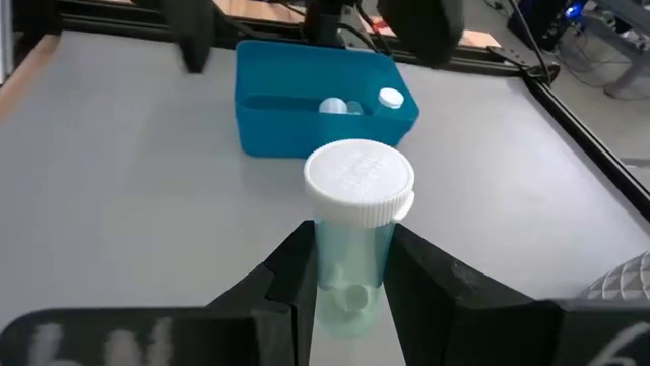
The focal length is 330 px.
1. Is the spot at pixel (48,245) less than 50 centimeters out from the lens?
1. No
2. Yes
2.
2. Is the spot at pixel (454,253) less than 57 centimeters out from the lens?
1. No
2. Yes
2.
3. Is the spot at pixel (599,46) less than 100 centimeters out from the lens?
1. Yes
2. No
2.
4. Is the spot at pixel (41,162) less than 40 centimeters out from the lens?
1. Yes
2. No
1.
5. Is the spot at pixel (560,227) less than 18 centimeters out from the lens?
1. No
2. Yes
1.
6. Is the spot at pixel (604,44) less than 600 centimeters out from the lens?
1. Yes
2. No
1.
